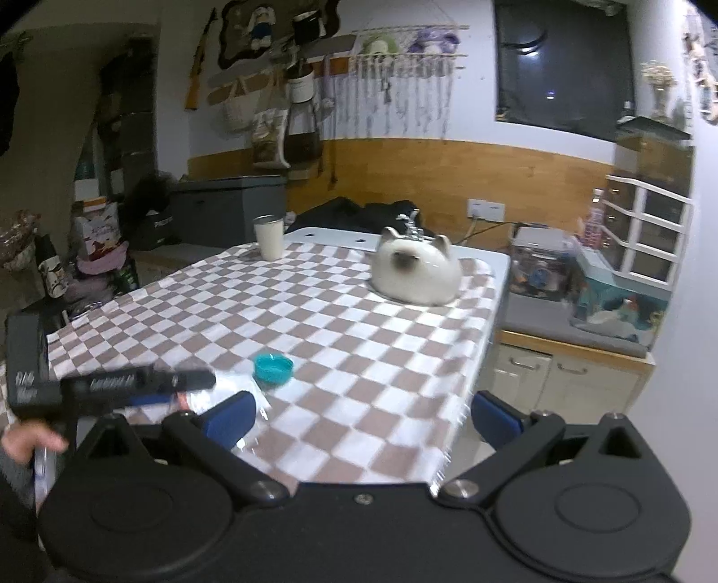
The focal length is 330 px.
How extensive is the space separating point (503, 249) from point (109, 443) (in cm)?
151.1

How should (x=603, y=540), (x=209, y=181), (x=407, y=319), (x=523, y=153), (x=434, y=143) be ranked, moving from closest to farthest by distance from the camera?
(x=603, y=540) < (x=407, y=319) < (x=523, y=153) < (x=434, y=143) < (x=209, y=181)

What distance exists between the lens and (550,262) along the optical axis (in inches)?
40.32

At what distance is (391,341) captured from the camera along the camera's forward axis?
18.39 inches

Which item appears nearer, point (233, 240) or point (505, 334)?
point (505, 334)

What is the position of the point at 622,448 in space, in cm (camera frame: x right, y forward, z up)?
(7.1, 6.6, -3.8)

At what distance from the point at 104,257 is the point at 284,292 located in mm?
1931

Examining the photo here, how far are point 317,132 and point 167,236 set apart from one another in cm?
111.4

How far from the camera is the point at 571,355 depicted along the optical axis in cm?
88.6

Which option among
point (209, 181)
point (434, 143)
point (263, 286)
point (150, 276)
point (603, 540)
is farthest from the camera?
point (150, 276)

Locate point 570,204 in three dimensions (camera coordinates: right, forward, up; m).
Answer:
(0.867, 1.185, 0.457)

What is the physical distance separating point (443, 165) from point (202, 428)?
4.968 ft

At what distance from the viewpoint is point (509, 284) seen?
82.3 centimetres

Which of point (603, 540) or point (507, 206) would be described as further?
point (507, 206)

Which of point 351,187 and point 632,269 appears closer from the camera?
point 632,269

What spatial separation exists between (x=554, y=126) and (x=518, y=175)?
297 millimetres

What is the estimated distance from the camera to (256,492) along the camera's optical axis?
5.4 cm

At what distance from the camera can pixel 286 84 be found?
4.812ft

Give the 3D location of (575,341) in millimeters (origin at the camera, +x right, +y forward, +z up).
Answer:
(635, 874, -89)

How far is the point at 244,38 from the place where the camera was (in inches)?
56.56

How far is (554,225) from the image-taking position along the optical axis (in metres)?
1.248

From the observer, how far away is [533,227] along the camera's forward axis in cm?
122.4

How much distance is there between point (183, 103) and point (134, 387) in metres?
2.522
